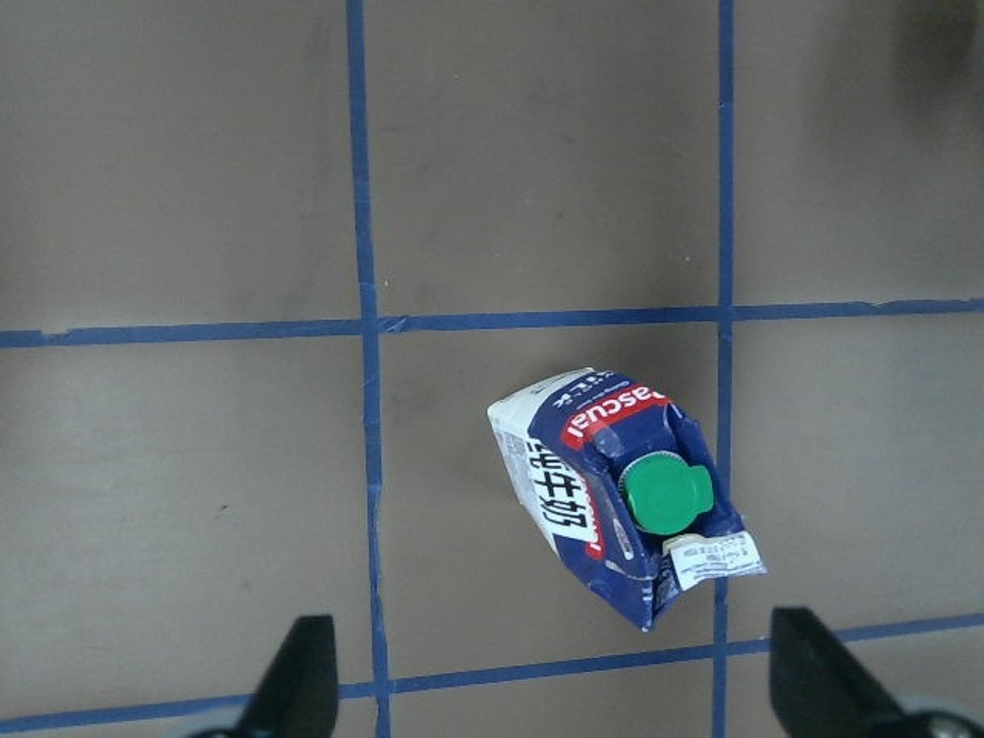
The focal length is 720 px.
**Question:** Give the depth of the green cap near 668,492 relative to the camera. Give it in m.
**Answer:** 0.289

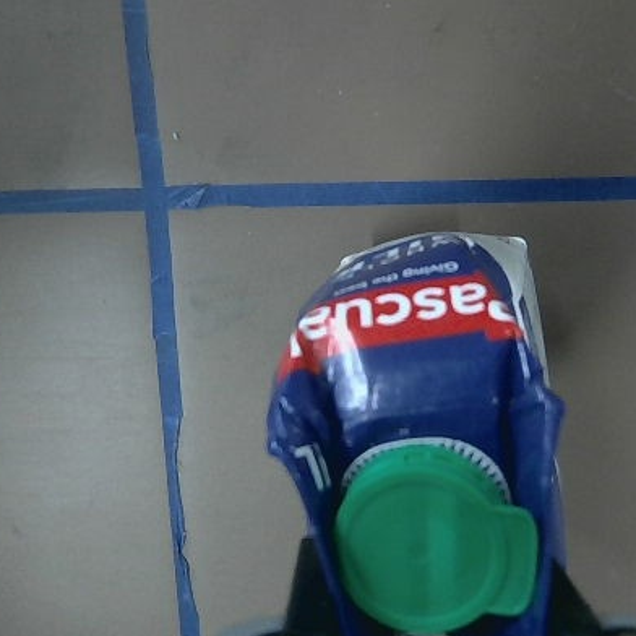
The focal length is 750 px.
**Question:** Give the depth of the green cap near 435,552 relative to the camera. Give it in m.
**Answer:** 0.125

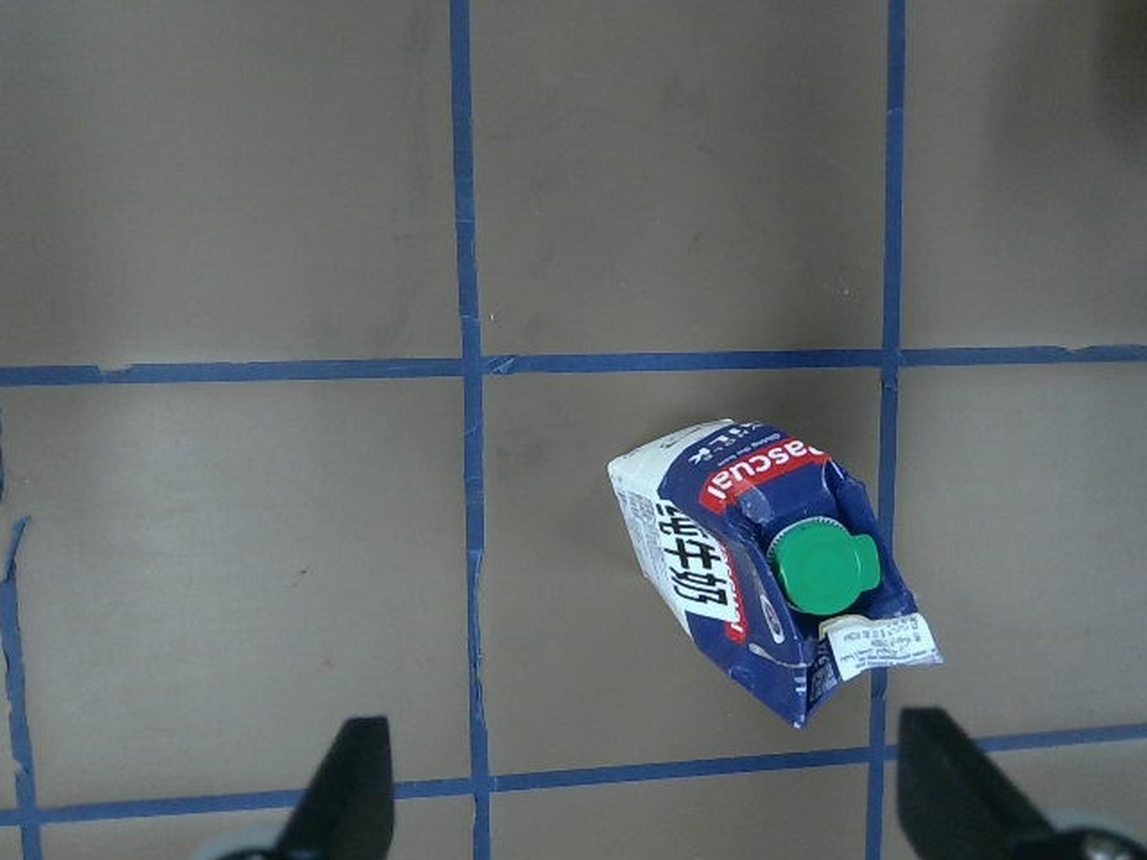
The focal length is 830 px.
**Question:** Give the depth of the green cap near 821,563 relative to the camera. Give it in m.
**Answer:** 0.285

